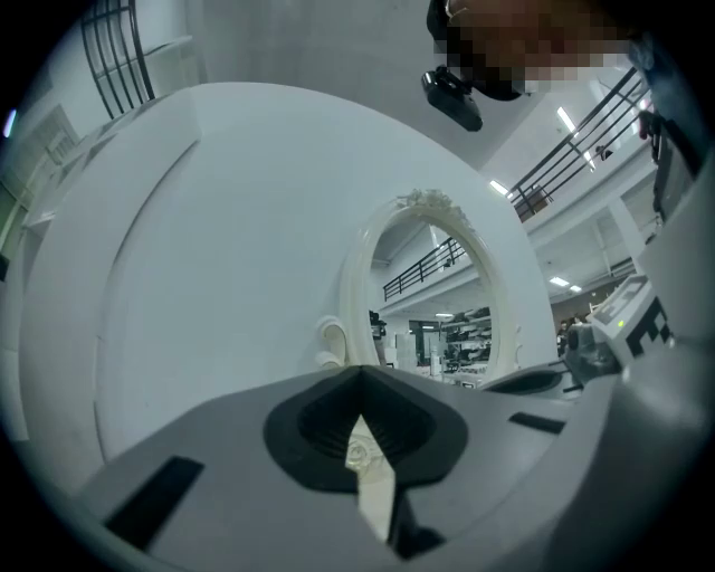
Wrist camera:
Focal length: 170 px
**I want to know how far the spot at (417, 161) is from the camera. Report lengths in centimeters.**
Somewhere near 63.6 centimeters.

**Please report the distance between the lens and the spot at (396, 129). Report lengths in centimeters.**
It's 75.0 centimeters away.

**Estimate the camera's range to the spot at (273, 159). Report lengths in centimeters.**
The depth is 44.2 centimeters.

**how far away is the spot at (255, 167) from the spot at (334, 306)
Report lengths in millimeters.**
About 504 millimeters.

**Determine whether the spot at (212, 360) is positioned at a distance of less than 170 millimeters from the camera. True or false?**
false

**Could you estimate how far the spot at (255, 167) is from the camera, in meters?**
I'd estimate 0.418 meters.

